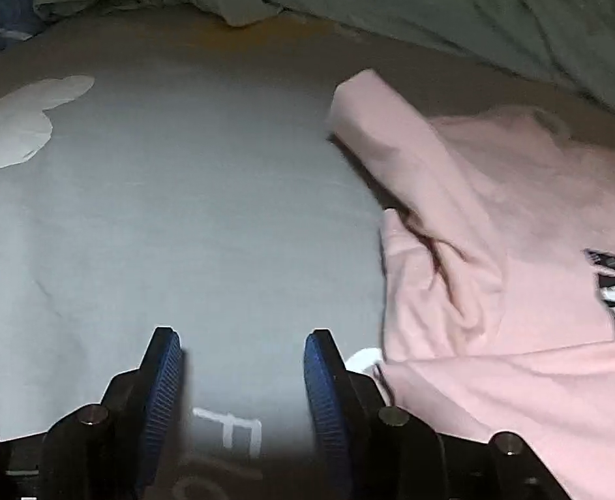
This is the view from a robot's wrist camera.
Q: Find the grey bed sheet. Give the pixel, then the depth in mm.
A: (44, 257), 146 mm
Q: Depth reading at the point at (55, 96)? In mm, please.
A: The point at (55, 96) is at a depth of 246 mm.
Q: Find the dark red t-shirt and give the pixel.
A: I don't see any dark red t-shirt in this image.
